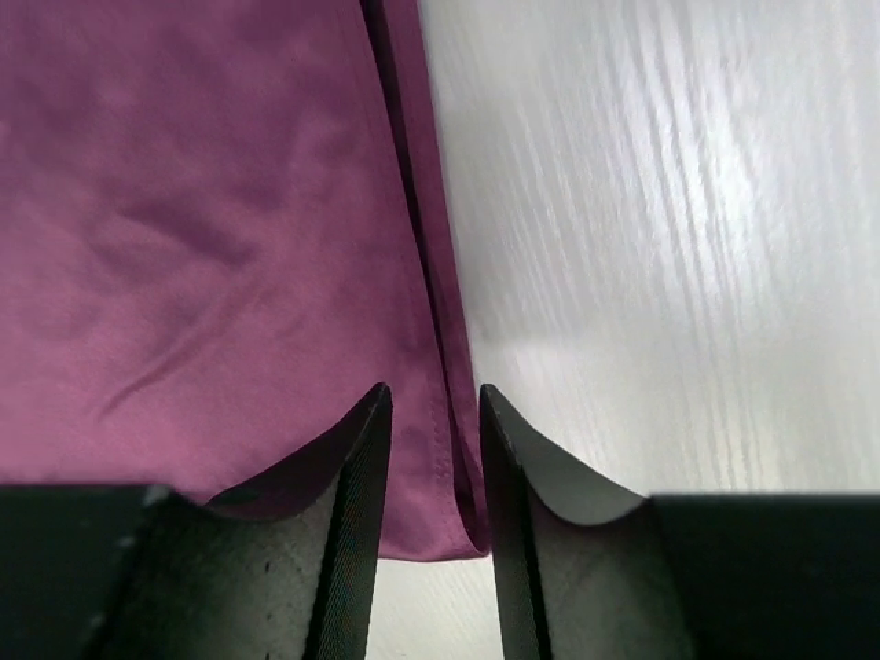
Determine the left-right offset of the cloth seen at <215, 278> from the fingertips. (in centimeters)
left by 7.2 cm
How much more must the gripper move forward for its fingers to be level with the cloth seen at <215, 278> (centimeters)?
4.3 cm
